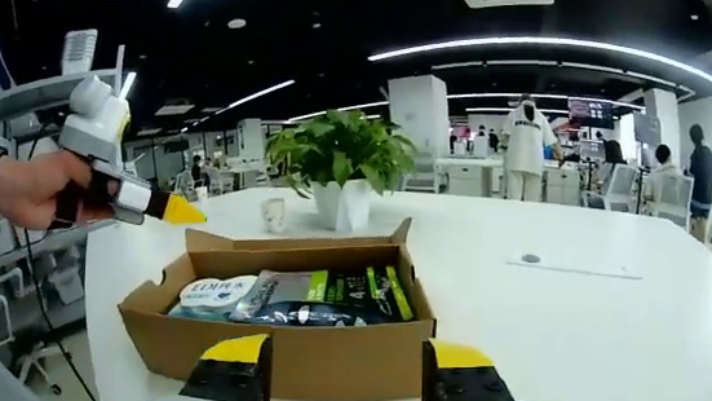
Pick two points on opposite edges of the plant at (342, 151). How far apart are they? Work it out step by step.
True span ≈ 37.8 cm
Endpoints: (268, 156), (415, 148)
Apparent span = √((415 − 268)² + (156 − 148)²) = 147 px
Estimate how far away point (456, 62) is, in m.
4.315
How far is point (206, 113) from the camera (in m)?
5.375
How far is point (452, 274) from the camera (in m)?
0.411
